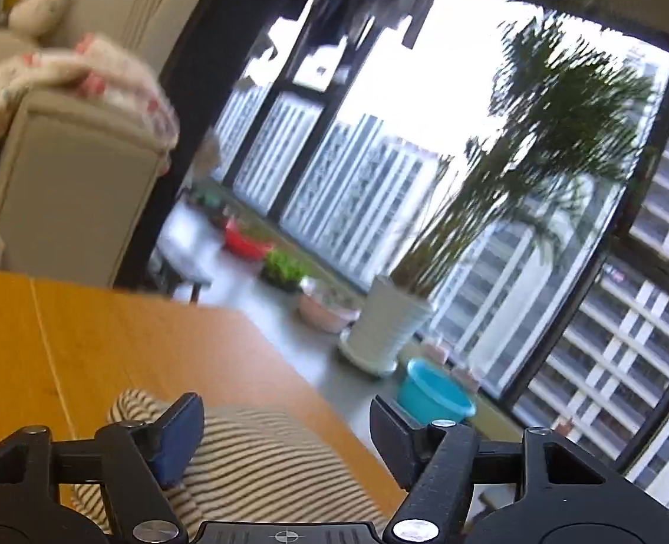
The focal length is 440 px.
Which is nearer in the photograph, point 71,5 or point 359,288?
point 71,5

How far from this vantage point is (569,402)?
73.59 inches

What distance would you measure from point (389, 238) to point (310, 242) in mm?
599

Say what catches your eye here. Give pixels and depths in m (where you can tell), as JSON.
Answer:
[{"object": "potted palm", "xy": [389, 320], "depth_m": 1.953}, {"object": "striped garment", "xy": [260, 468]}, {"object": "blue basin", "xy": [437, 394], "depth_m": 1.862}]

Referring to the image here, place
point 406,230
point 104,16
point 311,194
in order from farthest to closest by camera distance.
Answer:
1. point 311,194
2. point 406,230
3. point 104,16

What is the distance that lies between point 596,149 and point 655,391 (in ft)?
3.735

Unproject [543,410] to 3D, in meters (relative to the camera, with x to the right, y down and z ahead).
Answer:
(1.051, 0.663, 1.941)

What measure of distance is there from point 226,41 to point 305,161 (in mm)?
1993

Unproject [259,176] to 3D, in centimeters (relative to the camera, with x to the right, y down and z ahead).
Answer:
(-58.7, -76.3, 341.7)

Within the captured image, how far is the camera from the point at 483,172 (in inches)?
76.13

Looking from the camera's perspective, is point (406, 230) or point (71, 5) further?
point (406, 230)

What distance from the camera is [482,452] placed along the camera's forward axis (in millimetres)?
91

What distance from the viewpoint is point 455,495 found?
0.232 feet

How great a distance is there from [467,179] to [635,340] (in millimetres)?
1120

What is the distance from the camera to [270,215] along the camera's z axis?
10.602ft

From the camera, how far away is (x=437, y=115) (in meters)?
2.433

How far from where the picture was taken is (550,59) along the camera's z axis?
1772 mm

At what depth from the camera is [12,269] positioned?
551mm
